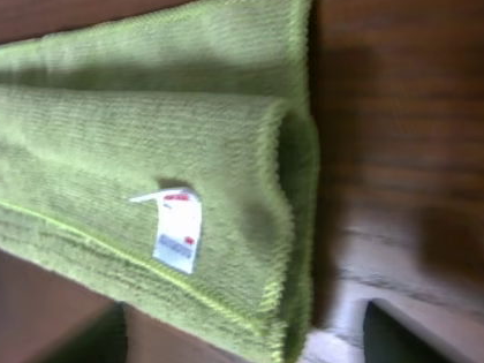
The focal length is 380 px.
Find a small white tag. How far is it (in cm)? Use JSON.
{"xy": [178, 201], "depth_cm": 13.1}
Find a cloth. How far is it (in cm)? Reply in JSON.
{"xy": [65, 122], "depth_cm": 14.9}
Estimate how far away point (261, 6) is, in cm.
11.9
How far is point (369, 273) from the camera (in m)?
0.11
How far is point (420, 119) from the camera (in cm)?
9.8
